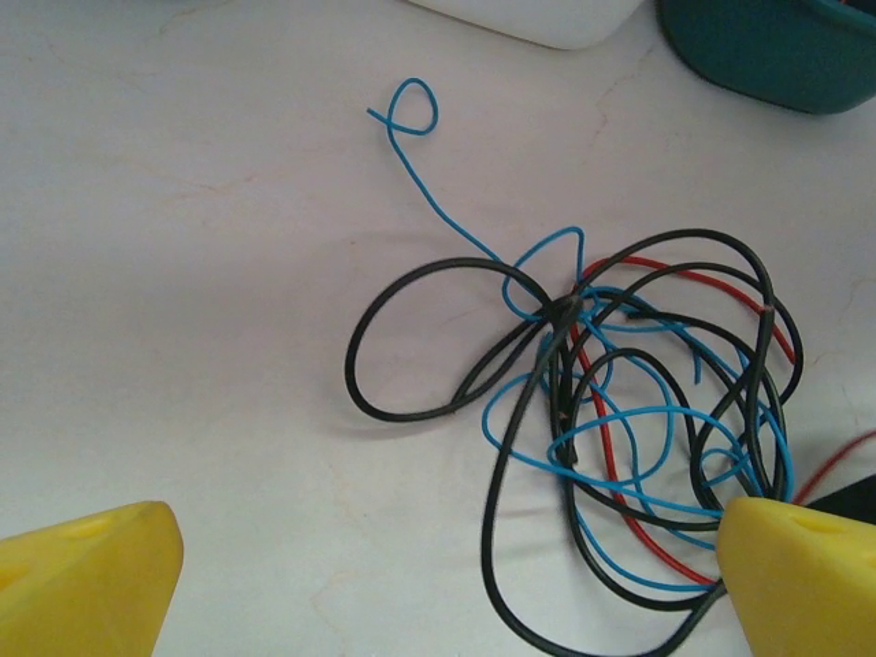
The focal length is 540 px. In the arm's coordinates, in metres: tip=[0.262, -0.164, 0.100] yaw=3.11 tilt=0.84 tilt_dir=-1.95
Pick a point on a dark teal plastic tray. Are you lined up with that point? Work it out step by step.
Dark teal plastic tray: at (801, 55)
Spot straight below the gripper: (351, 521)
Gap right in the image ≈ 0.201 m
Gap up in the image ≈ 0.211 m
Image right, in the arm's axes = (cos(yaw), sin(yaw)) = (cos(3.11), sin(3.11)) = (-1.000, 0.032)
Image up, in the arm's axes = (-sin(yaw), cos(yaw)) = (-0.032, -1.000)
Move = gap right × image right + gap up × image up = 0.201 × (-1.000, 0.032) + 0.211 × (-0.032, -1.000) = (-0.208, -0.205) m
Target = tip + move = (0.262, -0.164) + (-0.208, -0.205) = (0.054, -0.369) m
Distance to move = √((-0.208)² + (-0.205)²) = 0.292 m
Lined up (within 0.02 m)? 0.292 ≥ 0.02, so no
